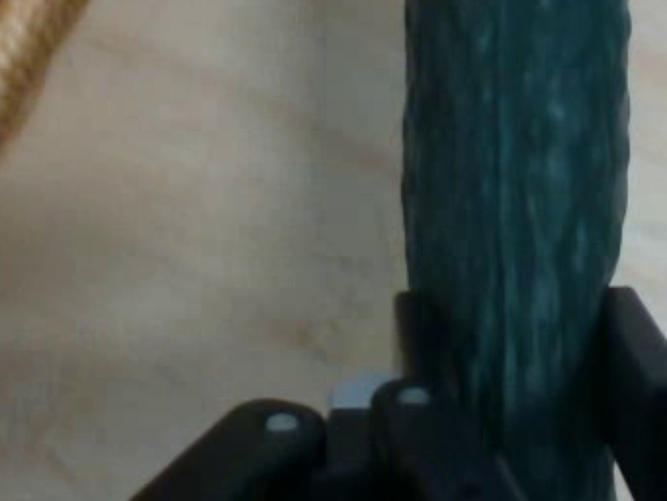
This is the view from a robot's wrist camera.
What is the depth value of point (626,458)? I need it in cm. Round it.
17
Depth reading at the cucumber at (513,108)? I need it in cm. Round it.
18
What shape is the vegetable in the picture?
It is long and roughly cylindrical.
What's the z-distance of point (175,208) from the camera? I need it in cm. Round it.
27
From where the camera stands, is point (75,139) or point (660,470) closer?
point (660,470)
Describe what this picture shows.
A dark green cucumber is between the black fingers of a gripper, over a pale surface that looks like wood, with part of a tan, textured object in the top left corner.
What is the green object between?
It is between the black fingers of the gripper.
